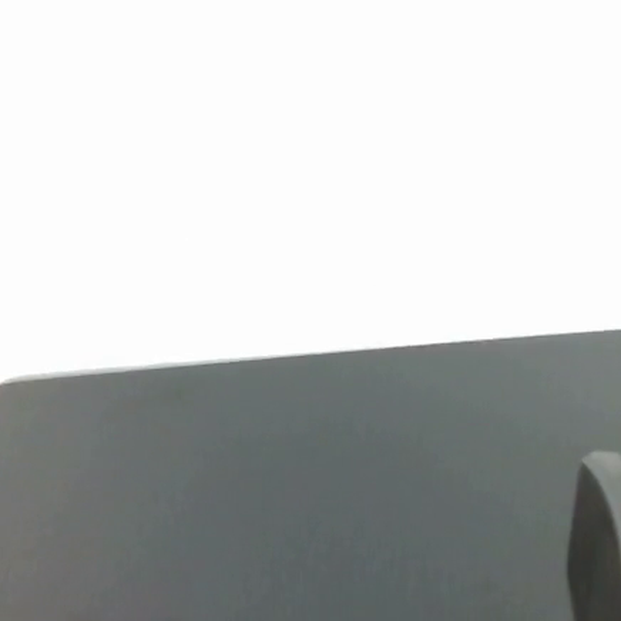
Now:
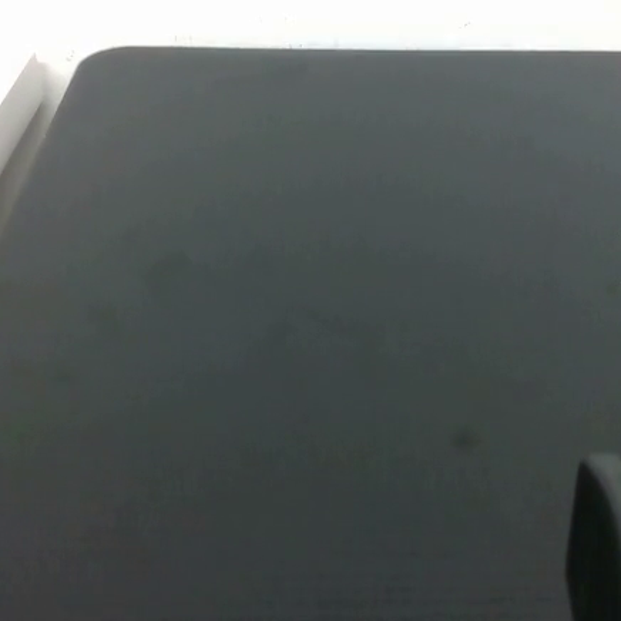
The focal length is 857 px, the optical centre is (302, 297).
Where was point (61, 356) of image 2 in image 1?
out of view
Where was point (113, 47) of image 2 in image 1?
[2, 388]
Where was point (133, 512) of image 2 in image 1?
out of view
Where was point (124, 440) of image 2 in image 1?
out of view
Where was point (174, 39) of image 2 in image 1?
[61, 371]
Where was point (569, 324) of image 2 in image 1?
out of view
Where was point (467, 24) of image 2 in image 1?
[330, 331]
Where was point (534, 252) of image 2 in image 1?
[409, 592]
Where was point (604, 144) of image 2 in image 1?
[460, 454]
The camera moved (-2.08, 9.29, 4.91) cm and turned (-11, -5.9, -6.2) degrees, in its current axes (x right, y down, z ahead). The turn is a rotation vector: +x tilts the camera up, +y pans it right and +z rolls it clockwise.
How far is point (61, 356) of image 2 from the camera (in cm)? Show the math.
Same point in image 1: out of view, so can't triangulate
Depth ≈ 35.3 cm
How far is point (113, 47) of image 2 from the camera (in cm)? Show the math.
Same point in image 1: (2, 388)
Lens distortion: small
Corrected for the turn = (2, 388) rotated by (11, 5.9, 6.2) degrees = (99, 196)
Disparity in y = 196 - 47 = 149 px
Pixels from centre = 196 - 297 = -101 px
Depth = (focal length * move down - pixels from centre * move ahead) / disparity = (857 * 9.29 - (-101) * 4.91) / 149 = (7961.53 - (-495.91)) / 149 = 8457.44 / 149 = 56.8 cm
